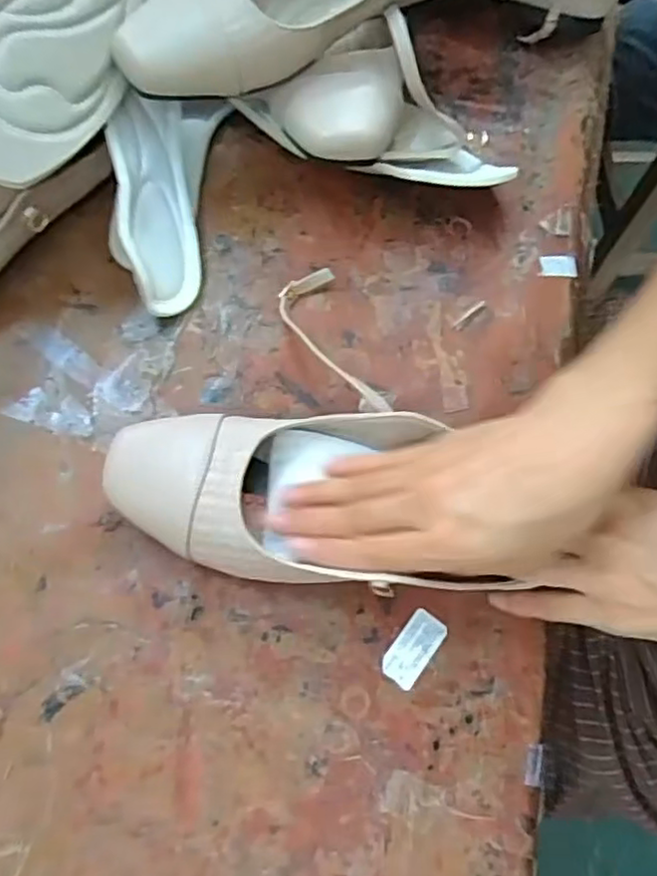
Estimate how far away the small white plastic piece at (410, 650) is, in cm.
35.5
